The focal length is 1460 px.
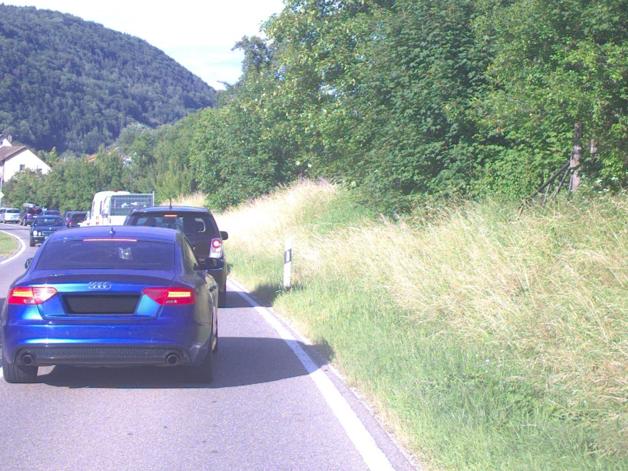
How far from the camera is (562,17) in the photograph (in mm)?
23212

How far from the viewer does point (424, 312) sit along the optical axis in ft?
60.4

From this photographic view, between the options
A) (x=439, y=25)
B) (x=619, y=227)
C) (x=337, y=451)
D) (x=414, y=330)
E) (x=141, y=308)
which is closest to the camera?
(x=337, y=451)

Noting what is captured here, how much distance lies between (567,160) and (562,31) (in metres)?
10.1

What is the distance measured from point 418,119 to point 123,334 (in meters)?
23.7

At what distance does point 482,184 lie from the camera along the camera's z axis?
115 ft

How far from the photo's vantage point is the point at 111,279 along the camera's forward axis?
1184cm

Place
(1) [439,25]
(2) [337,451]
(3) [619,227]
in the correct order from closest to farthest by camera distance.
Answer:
(2) [337,451] < (3) [619,227] < (1) [439,25]

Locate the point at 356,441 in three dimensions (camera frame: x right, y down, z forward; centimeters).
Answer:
(29, 138, 989)

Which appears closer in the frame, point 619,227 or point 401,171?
point 619,227

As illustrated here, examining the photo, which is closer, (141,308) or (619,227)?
(141,308)

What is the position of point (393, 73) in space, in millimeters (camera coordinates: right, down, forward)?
(1922, -3902, 35526)

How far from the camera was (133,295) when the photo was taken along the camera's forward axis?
11899mm

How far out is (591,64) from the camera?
23204 millimetres

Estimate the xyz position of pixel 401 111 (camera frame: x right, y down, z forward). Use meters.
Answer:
(2.21, -3.10, 36.73)

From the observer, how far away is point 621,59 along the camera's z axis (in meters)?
23.0

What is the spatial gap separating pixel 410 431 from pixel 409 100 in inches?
998

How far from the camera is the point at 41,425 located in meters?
10.3

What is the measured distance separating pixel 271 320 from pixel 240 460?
1159 cm

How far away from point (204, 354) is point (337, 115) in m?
29.6

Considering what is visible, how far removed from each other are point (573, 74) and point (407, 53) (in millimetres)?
12670

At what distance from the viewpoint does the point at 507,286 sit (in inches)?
605

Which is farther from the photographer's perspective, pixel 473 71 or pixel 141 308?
pixel 473 71
